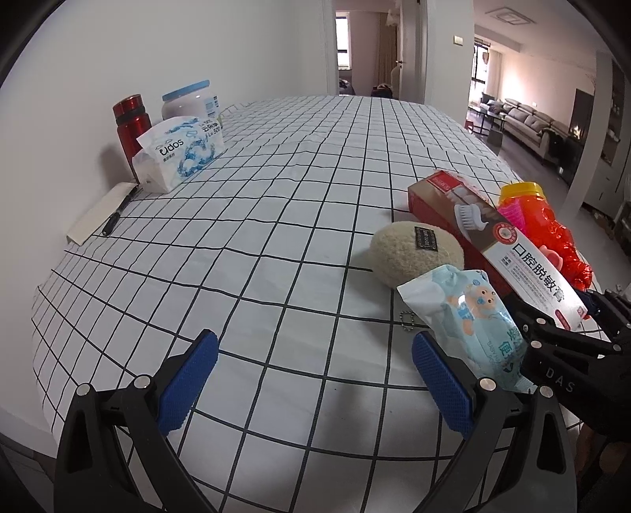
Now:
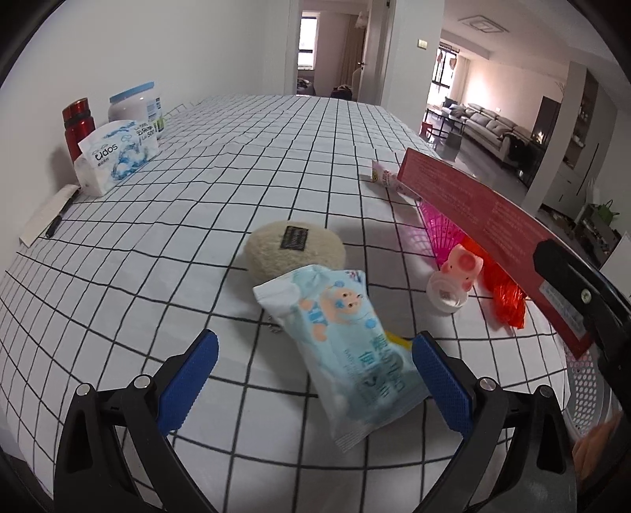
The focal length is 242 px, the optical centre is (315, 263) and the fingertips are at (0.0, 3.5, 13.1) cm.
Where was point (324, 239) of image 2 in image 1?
[447, 240]
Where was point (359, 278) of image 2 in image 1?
[484, 276]
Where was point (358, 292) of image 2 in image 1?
[491, 289]
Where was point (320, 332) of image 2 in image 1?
[468, 327]
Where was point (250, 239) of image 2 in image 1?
[380, 239]
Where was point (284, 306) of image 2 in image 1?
[433, 304]
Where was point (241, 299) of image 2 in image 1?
[369, 299]
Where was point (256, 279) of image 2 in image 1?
[387, 279]
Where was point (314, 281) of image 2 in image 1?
[453, 280]
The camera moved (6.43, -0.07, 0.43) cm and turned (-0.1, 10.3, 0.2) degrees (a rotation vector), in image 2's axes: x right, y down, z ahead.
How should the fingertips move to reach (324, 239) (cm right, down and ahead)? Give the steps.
Same point in image 1: (447, 240)
Lens distortion: too large to triangulate
Depth by eye ≈ 17.5 cm
Right of the camera = (x - centre x) × depth / focal length = (324 - 315) × 17.5 / 242 = 0.7 cm
Down from the camera = (y - centre y) × depth / focal length = (239 - 263) × 17.5 / 242 = -1.7 cm
Offset = (right, down, depth) - fingertips = (0.7, -1.7, 17.5) - (0.0, 3.5, 13.1) = (0.7, -5.2, 4.4) cm
Between the fingers? no
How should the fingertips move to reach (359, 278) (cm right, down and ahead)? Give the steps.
Same point in image 1: (484, 276)
Lens distortion: too large to triangulate
Depth by eye ≈ 15.4 cm
Right of the camera = (x - centre x) × depth / focal length = (359 - 315) × 15.4 / 242 = 2.8 cm
Down from the camera = (y - centre y) × depth / focal length = (278 - 263) × 15.4 / 242 = 1.0 cm
Offset = (right, down, depth) - fingertips = (2.8, 1.0, 15.4) - (0.0, 3.5, 13.1) = (2.8, -2.5, 2.3) cm
Between the fingers? no
